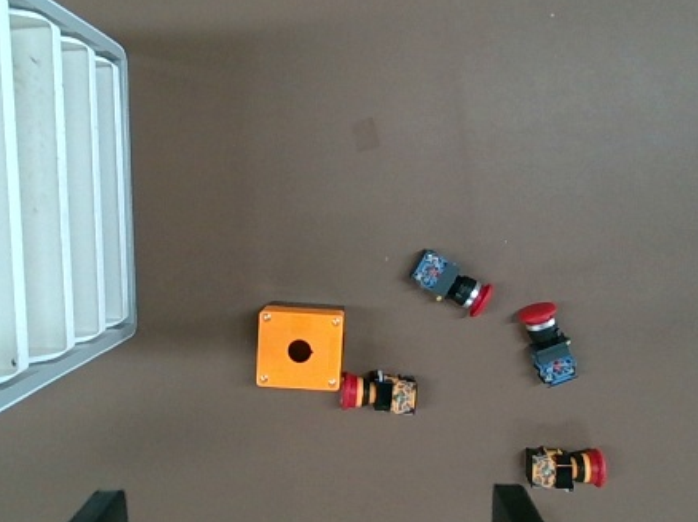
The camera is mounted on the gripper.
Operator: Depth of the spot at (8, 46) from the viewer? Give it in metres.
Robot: 0.394 metres
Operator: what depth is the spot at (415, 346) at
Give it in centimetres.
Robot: 62.6 centimetres
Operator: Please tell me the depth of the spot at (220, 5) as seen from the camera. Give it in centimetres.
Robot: 59.9 centimetres
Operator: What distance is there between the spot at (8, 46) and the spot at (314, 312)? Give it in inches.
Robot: 12.5 inches
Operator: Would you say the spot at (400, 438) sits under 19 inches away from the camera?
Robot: no
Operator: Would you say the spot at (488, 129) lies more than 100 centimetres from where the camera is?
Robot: no
